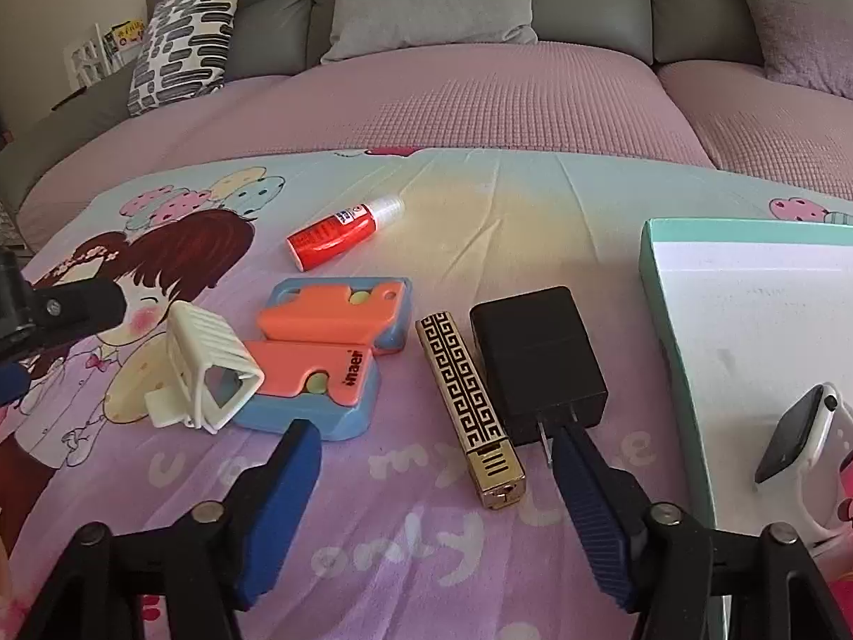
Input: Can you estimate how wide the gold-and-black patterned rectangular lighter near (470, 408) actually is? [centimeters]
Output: 1.5 cm
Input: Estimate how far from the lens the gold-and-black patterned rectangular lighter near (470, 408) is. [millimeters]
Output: 148 mm
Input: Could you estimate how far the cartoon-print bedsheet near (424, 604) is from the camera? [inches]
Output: 4.6 in
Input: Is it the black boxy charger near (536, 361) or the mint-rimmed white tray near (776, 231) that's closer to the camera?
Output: the black boxy charger
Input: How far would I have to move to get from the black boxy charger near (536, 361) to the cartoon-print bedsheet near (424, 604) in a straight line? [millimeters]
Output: 92 mm
